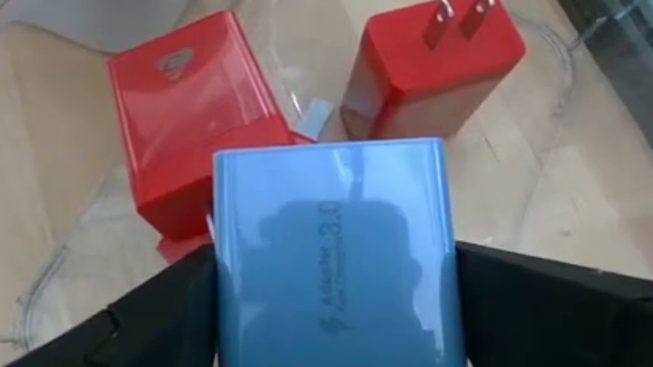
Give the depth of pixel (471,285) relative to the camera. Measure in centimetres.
9.7 centimetres
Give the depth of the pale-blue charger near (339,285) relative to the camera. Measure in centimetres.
9.3 centimetres
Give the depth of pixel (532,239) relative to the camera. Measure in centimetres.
20.5 centimetres
